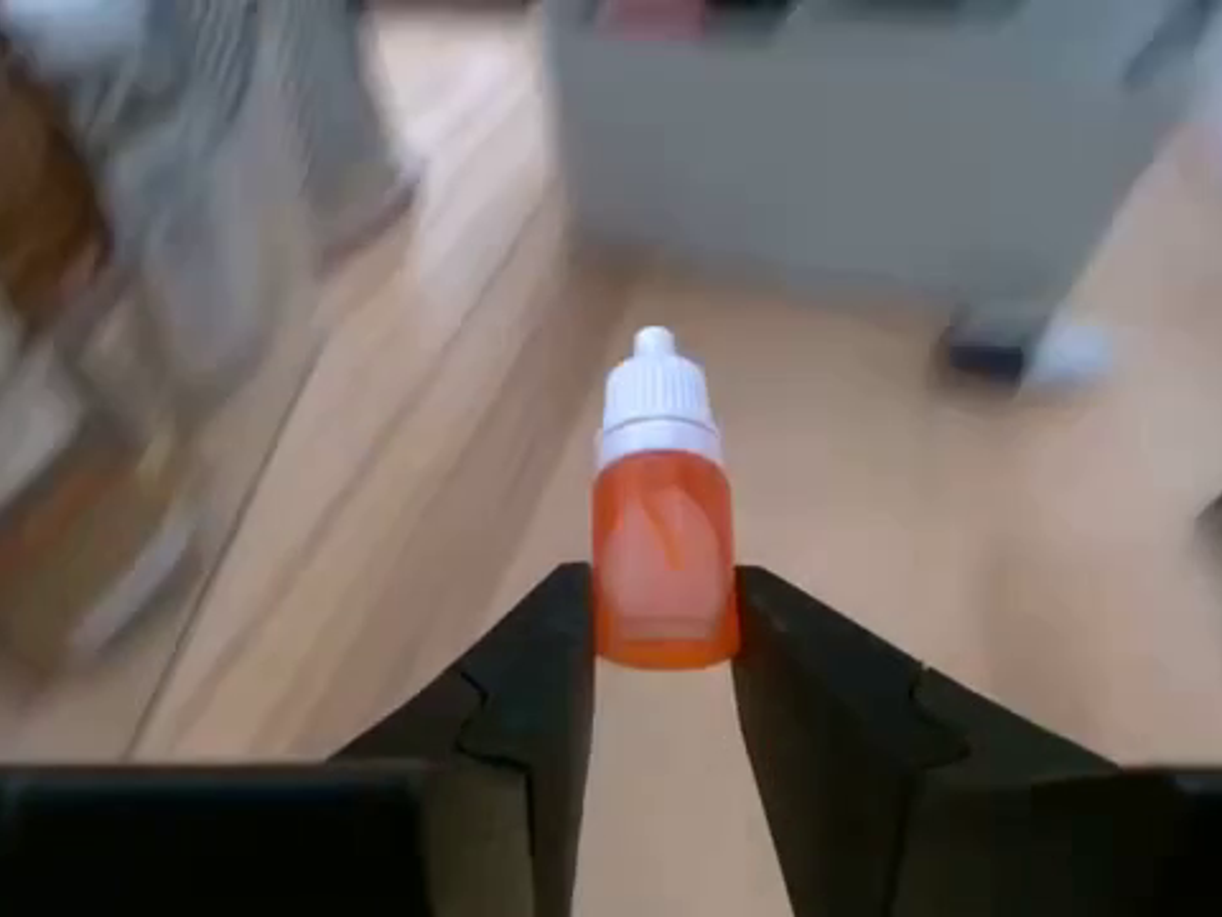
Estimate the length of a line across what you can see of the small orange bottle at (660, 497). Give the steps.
True size: about 1.7 cm
Edge pixels: (591, 501), (728, 495)
Size in the image = sqrt((728 - 591)^2 + (501 - 495)^2) = 137 px
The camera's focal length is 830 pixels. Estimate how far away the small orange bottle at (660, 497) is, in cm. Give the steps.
Depth = focal length * true size / size in the image = 830 * 1.7 / 137 = 10.3 cm
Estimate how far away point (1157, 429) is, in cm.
23.3
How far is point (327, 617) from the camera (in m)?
0.188
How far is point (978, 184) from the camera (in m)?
0.236
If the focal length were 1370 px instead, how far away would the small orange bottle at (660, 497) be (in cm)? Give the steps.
Depth = focal length * true size / size in the image = 1370 * 1.7 / 137 = 17.0 cm
